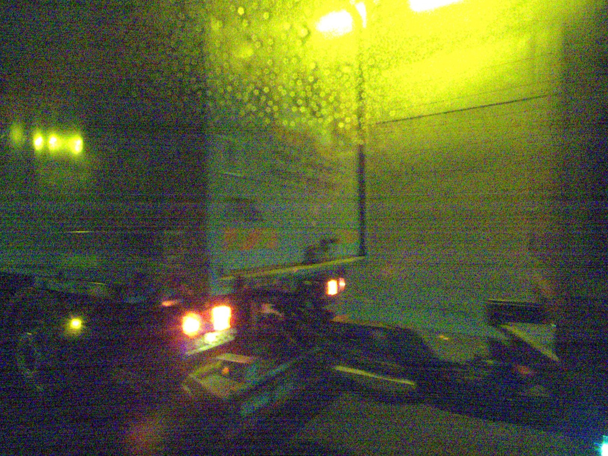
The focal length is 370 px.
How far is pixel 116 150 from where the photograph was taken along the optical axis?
2404mm

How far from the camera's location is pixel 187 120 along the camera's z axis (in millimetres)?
2056

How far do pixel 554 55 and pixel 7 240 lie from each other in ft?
13.0

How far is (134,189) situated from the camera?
2.31m

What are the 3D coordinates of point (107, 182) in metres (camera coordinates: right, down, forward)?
(-1.32, -0.30, 2.44)

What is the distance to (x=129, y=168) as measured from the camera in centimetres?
231

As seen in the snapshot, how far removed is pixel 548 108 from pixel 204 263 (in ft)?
5.39

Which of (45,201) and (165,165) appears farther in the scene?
(45,201)

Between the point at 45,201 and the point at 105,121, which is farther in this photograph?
the point at 45,201

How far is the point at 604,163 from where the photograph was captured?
117cm

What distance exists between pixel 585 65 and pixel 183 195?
5.90ft

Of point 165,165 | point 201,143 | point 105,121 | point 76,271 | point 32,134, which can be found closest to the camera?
point 201,143

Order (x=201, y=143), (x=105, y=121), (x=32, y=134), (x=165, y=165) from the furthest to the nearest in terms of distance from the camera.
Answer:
(x=32, y=134) > (x=105, y=121) > (x=165, y=165) > (x=201, y=143)

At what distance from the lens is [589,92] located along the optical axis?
1.18 m

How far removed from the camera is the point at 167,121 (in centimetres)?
214

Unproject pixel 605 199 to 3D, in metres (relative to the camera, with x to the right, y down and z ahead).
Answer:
(0.90, -0.08, 1.17)

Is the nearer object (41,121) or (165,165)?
(165,165)

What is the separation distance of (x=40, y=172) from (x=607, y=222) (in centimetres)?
347

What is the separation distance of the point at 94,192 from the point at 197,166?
39.9 inches

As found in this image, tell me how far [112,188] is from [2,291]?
93.1 inches

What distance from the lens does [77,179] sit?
262 centimetres

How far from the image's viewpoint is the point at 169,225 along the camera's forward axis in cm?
214

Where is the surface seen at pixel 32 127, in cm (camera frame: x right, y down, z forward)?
(-223, -79, 294)
